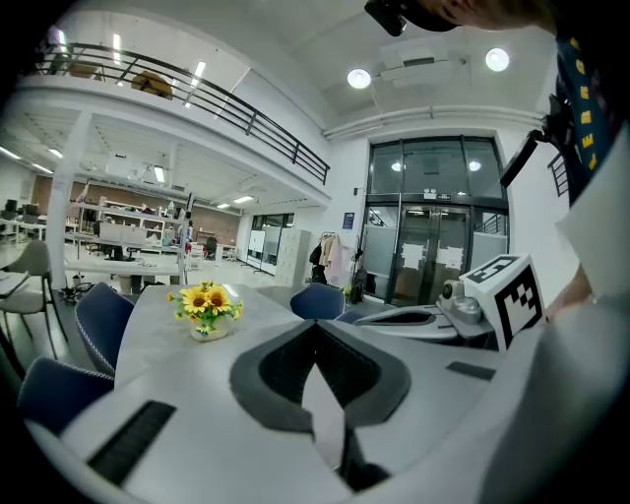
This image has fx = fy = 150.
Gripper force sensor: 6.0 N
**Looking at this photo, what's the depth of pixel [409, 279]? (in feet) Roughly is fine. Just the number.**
10

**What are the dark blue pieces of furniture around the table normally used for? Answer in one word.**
Sitting

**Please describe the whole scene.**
This is a wide, fisheye view of a bright indoor workspace with white walls, a railed upper level and glass doors at the back. Yellow flowers stand on a grey table with blue chairs around it, and the dark jaws of a gripper are in the foreground. Desks and shelves fill the area on the left, and part of a person is visible at the right edge.

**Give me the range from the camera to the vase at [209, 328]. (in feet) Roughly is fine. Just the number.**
1

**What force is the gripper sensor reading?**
The gripper force sensor reads 6.0 N.

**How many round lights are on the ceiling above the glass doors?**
Two round lights

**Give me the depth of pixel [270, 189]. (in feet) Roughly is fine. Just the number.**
14

